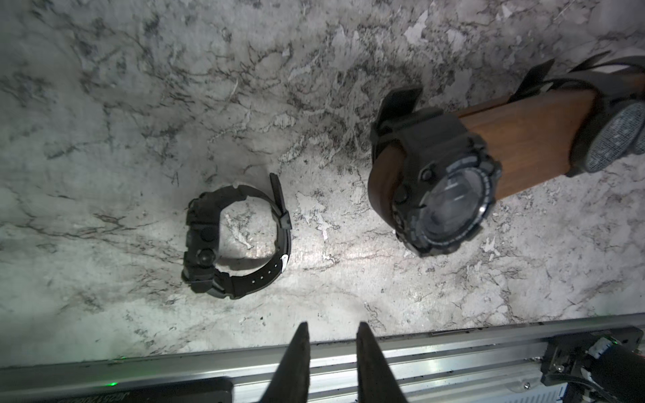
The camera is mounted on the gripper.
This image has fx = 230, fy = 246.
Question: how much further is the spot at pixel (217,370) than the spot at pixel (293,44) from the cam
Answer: Roughly 3.6 centimetres farther from the camera.

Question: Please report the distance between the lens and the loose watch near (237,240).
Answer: That's 17.6 centimetres.

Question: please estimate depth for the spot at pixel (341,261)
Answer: 20.3 centimetres from the camera.

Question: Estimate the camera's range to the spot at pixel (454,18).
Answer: 18.2 centimetres from the camera.

